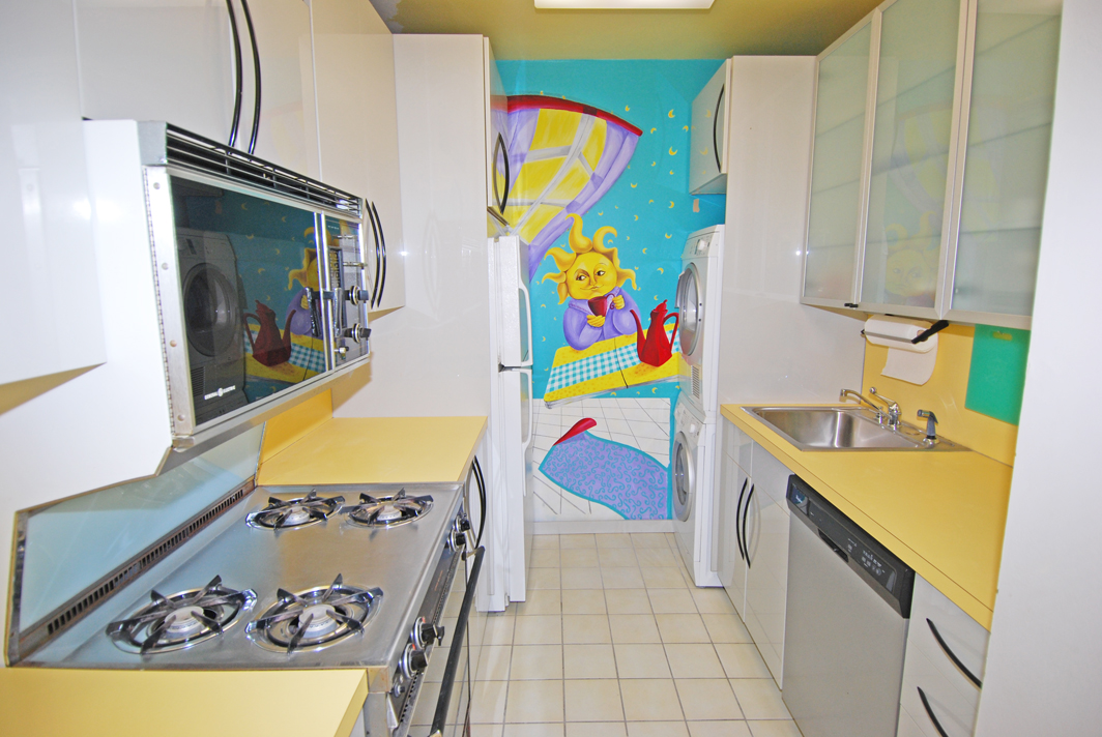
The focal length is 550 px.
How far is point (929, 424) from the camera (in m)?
1.846
